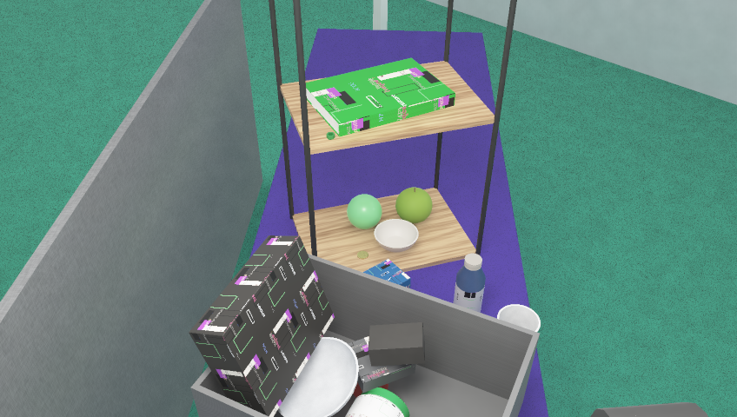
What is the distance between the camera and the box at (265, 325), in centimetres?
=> 90 cm.
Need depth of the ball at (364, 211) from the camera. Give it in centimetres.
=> 134 cm.
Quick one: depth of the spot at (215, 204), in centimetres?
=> 198 cm.
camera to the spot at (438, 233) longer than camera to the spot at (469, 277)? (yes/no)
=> Yes.
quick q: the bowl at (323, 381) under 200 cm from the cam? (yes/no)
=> Yes.
